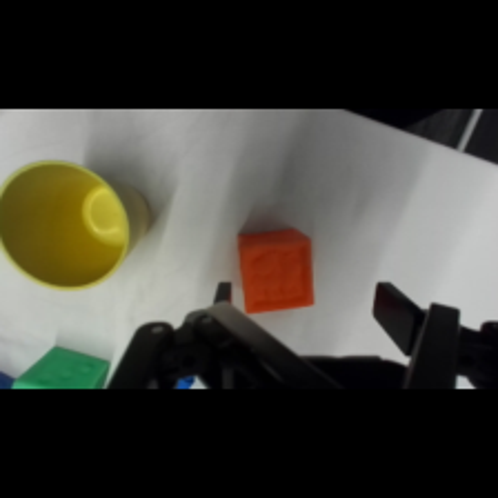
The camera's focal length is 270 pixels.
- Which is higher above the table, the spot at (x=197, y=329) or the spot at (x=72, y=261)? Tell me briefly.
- The one that's higher is the spot at (x=197, y=329).
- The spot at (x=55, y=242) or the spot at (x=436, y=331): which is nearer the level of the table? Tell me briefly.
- The one that's lower is the spot at (x=55, y=242).
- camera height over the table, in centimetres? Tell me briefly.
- The camera is 24.6 cm above the table.
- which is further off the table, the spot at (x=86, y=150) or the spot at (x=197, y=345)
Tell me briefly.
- The one that's higher is the spot at (x=197, y=345).
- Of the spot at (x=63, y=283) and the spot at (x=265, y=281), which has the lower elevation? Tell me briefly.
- The one that's lower is the spot at (x=265, y=281).
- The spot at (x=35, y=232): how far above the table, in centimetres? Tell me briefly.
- Relative to the table, the height of the spot at (x=35, y=232) is 5.3 cm.
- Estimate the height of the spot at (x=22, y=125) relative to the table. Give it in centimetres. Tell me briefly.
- Measured up from the table, the spot at (x=22, y=125) is at 0.0 cm.
